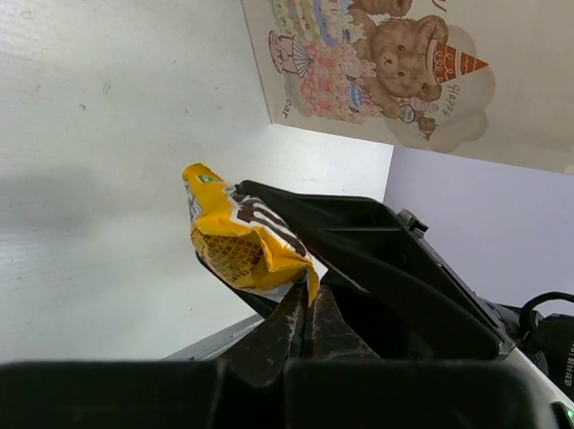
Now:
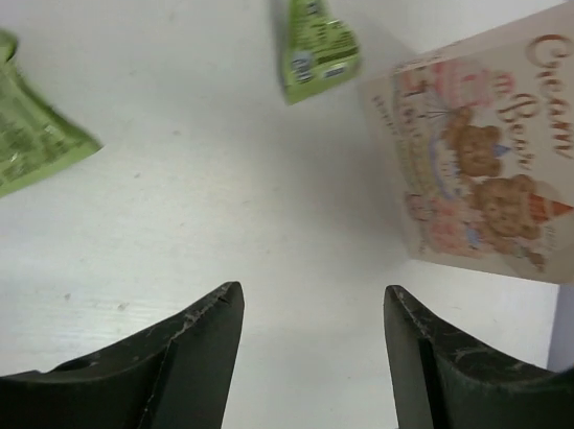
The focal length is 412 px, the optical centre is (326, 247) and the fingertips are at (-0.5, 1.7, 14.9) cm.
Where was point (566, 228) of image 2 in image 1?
[472, 88]
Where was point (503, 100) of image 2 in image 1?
out of view
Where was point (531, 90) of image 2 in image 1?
out of view
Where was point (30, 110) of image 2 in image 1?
out of view
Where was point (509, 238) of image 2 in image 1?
[402, 99]
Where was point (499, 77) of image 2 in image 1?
out of view
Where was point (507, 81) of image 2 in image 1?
out of view
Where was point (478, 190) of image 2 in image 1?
[374, 34]
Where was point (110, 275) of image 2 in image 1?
out of view
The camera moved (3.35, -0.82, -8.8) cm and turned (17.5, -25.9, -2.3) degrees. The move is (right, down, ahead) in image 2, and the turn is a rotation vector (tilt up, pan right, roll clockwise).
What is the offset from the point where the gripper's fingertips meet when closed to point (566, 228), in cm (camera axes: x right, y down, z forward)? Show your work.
Match in image 1: (472, 88)
Lens distortion: small
With the camera's turn undone = (472, 88) rotated by (-17.5, 25.9, 2.3) degrees = (725, 207)
Shift in x = 725 − 566 = 159 px
Pixels from centre = 725 − 326 = 399 px
Depth = (focal length × move right − pixels from centre × move ahead) ÷ shift = (412 × 3.35 − 399 × (-8.8)) ÷ 159 = (1380.2 − (-3511.2)) ÷ 159 = 4891.4 ÷ 159 = 30.8 cm
Right of the camera ≈ 18.1 cm
Down from the camera ≈ -1.5 cm
From the fingertips = (right, down, depth) − fingertips = (18.1, -1.5, 30.8) − (-0.5, 1.7, 14.9) = (18.6, -3.2, 15.9) cm
Would the fingertips close on that exact spot? no
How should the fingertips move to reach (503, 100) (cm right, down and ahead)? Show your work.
Match in image 1: out of view, so can't triangulate
Depth ≈ 31.0 cm
Right of the camera ≈ 13.4 cm
Down from the camera ≈ -11.2 cm
From the fingertips = (right, down, depth) − fingertips = (13.4, -11.2, 31.0) − (-0.5, 1.7, 14.9) = (13.9, -12.9, 16.1) cm
Would the fingertips close on that exact spot? no
